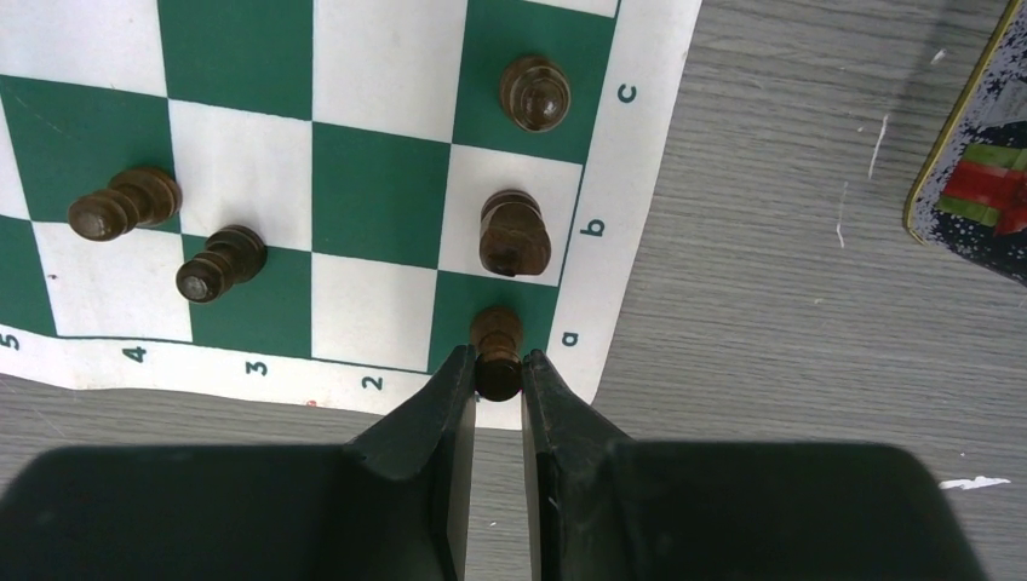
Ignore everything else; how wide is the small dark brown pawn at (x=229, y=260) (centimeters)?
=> 1.1 centimeters
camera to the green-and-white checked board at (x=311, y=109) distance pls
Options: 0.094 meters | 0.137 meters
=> 0.137 meters
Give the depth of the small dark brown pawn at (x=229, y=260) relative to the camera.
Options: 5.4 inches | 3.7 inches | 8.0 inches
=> 5.4 inches
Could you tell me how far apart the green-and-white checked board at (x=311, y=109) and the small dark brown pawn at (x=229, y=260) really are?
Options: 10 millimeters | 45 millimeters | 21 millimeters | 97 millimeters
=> 45 millimeters
